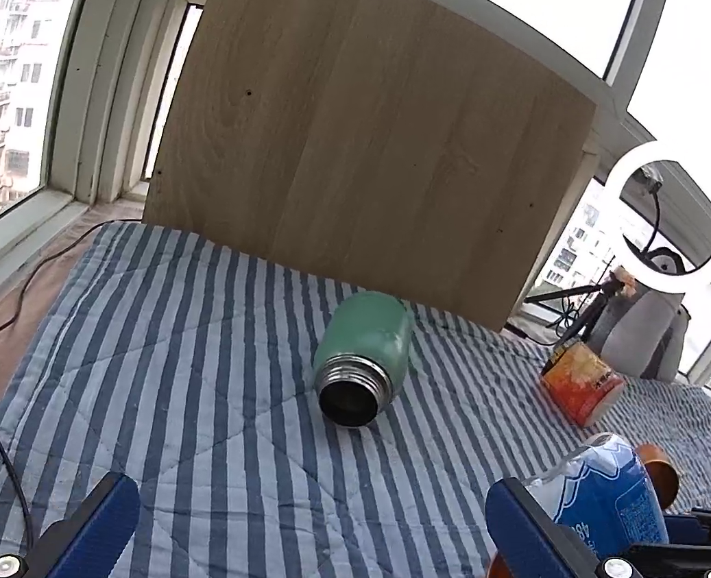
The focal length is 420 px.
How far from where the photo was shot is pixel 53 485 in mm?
173

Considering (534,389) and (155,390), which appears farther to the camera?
(534,389)

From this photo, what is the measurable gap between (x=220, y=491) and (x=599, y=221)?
765mm

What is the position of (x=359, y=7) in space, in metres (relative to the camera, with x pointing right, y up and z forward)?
(0.014, 0.347, 0.434)

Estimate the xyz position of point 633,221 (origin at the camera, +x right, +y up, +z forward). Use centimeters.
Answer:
(49.7, 13.7, 63.2)

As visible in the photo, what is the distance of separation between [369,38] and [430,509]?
501 millimetres

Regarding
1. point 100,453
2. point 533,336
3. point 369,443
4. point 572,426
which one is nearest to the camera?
point 100,453

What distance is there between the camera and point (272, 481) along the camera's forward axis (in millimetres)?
243

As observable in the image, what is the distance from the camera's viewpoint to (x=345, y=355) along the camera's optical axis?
0.31 meters

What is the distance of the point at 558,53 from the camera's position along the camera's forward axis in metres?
0.52

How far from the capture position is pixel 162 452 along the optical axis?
0.746 ft

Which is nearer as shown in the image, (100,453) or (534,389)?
(100,453)

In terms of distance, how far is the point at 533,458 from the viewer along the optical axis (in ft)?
1.24

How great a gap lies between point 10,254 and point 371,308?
1.233 feet

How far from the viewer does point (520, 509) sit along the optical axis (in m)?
0.08

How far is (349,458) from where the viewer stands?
28.9 centimetres

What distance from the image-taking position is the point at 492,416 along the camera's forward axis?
41.2cm

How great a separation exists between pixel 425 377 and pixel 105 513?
0.38m

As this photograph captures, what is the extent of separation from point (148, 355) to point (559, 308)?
69.8 centimetres

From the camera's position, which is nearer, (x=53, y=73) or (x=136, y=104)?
(x=53, y=73)

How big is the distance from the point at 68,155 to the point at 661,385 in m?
1.17

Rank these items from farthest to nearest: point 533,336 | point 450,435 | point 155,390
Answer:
point 533,336
point 450,435
point 155,390

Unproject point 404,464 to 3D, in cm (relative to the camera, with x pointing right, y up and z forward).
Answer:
(4.0, -13.4, 30.6)
